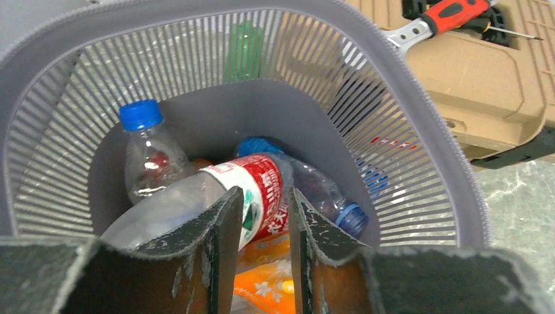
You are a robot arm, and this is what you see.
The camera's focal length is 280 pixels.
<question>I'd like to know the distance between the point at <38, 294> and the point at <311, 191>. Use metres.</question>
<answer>0.259 m.</answer>
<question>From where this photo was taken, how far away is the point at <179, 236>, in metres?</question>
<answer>0.082 m.</answer>
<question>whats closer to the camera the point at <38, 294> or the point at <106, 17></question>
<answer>The point at <38, 294>.</answer>
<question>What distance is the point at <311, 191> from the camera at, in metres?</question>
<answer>0.282 m.</answer>
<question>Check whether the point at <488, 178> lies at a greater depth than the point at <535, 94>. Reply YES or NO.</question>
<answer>YES.</answer>
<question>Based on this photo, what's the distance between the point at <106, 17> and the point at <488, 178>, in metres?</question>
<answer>0.662 m.</answer>
